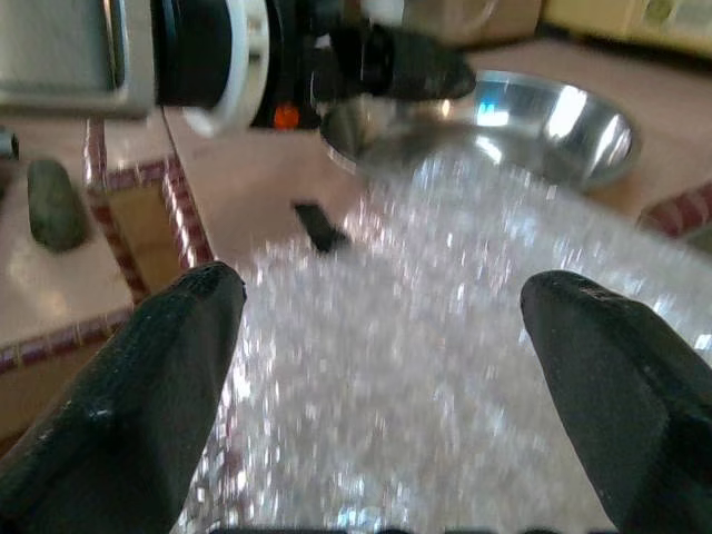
Of point (369, 216) and point (693, 219), the one nearer the lens is point (369, 216).
Point (346, 473) is at a depth of 0.108 m.
Of the pair point (240, 107) and point (594, 155), the one farther out is point (594, 155).
Point (266, 478) is at a depth of 0.112 m.
The estimated depth of point (520, 515) from the camera is 0.094 m.
A straight line from point (240, 107) to point (594, 155) would be 0.189 m long.
